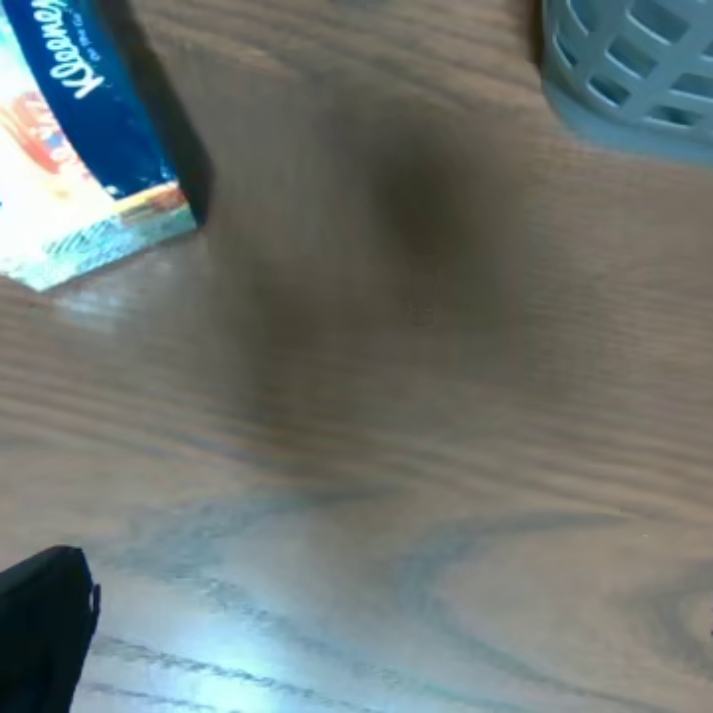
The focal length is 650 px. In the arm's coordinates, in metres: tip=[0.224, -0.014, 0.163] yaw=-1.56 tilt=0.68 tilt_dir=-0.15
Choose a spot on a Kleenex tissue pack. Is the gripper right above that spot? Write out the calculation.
Kleenex tissue pack: at (62, 179)
Going straight down, the gripper lands at: (341, 526)
Offset right in the picture: about -0.105 m
Offset up in the picture: about 0.120 m
Picture right, in the arm's axes = (cos(yaw), sin(yaw)) = (cos(-1.56), sin(-1.56)) = (0.011, -1.000)
Picture up, in the arm's axes = (-sin(yaw), cos(yaw)) = (1.000, 0.011)
Move = offset right * picture right + offset up * picture up = -0.105 * (0.011, -1.000) + 0.120 * (1.000, 0.011) = (0.119, 0.106) m
Target = tip + move = (0.224, -0.014) + (0.119, 0.106) = (0.343, 0.092) m
Length of the move = sqrt(0.119^2 + 0.106^2) = 0.159 m
Lined up (within 0.02 m)? 0.159 >= 0.02, so no
